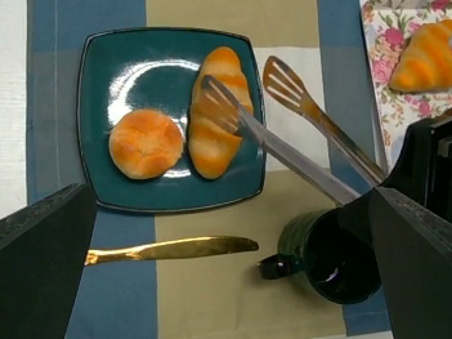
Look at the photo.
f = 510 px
### How far must the fingertips go to be at the brown pastry at (213, 148)?
0.341 metres

### Looking at the image, is the small round orange roll at (144, 142) situated on the gripper's left or right?
left

### Would the gripper still be short of the small round orange roll at (144, 142) after advancing 0.09 metres in the direction it points? (Y/N)
Y

